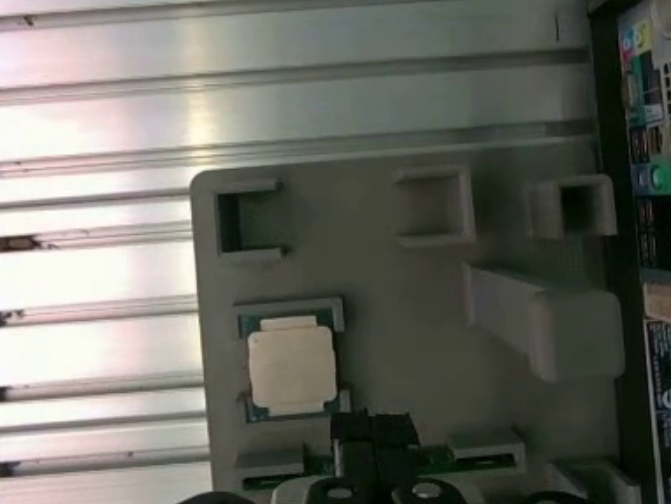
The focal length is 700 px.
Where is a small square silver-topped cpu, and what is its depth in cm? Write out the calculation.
Position in the image: (292, 371)
Endpoints: (287, 318), (296, 414)
Span in pixels = √((296 - 287)² + (414 - 318)²) = 96 px
True span ≈ 4.9 cm
Depth = focal length × true span / span in pixels = 700 × 4.9 / 96 = 35.7 cm
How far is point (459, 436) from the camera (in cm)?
36.2
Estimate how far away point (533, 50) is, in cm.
38.2
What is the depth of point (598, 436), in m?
0.368
